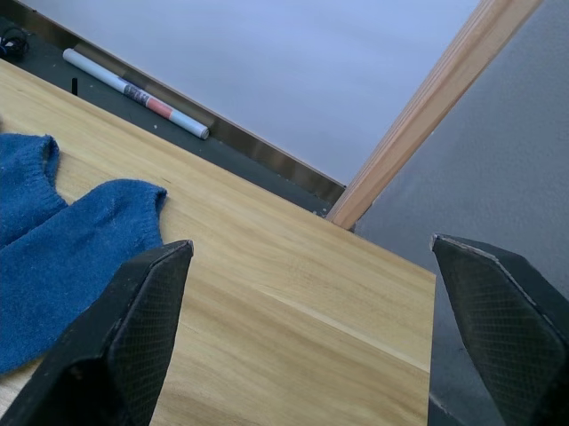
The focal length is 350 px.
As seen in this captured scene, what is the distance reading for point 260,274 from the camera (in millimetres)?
245

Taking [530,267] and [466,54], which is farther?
[466,54]

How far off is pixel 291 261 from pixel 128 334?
0.203m

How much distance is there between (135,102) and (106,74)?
0.400 ft

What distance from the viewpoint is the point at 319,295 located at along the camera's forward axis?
24.7cm

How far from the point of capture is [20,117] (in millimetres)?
278

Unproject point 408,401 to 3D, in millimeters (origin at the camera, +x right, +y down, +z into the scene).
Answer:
(75, 115, 208)

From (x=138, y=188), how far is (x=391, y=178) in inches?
9.03

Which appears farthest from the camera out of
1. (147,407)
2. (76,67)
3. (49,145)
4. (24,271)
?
(76,67)

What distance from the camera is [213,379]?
18.8cm

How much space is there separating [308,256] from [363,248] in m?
0.053

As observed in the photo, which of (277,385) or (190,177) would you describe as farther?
(190,177)

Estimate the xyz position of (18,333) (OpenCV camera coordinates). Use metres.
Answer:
(-0.133, 0.061, 0.171)

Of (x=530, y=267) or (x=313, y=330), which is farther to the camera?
(x=313, y=330)

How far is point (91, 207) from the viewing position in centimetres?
23.8

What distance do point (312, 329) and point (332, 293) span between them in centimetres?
3.6

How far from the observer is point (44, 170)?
252 millimetres

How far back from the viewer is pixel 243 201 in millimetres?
288

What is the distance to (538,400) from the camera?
0.207 ft

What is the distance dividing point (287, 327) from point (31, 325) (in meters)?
0.141

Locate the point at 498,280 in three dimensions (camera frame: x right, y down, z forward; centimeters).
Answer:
(4.6, 1.5, 7.3)

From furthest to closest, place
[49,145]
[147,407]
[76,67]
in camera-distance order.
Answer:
[76,67] > [49,145] > [147,407]

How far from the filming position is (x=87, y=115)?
0.301 meters
